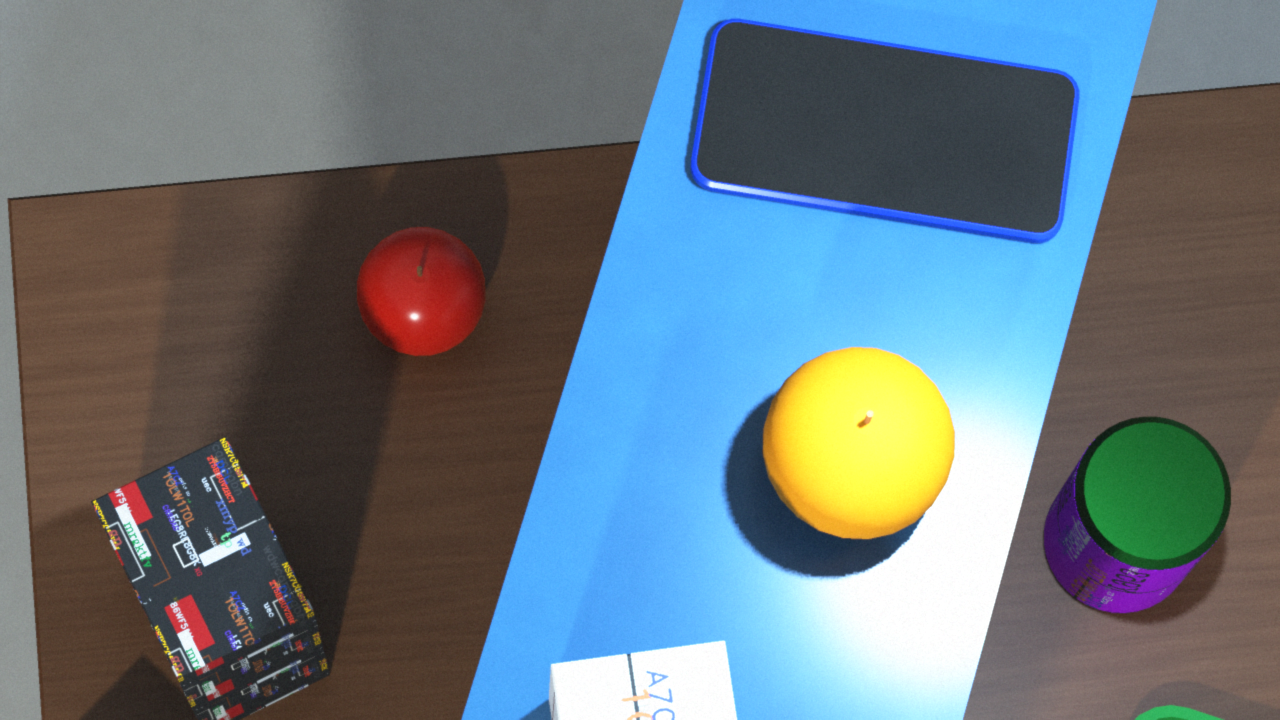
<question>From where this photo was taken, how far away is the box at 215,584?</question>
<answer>5.3 feet</answer>
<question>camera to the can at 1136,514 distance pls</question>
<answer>5.6 feet</answer>
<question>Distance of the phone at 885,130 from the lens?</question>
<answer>4.6 feet</answer>
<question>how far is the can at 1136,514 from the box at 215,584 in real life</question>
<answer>1.4 feet</answer>
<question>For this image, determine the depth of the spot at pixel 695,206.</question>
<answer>4.6 feet</answer>
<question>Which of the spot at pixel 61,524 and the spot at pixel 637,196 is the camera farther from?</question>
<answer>the spot at pixel 61,524</answer>
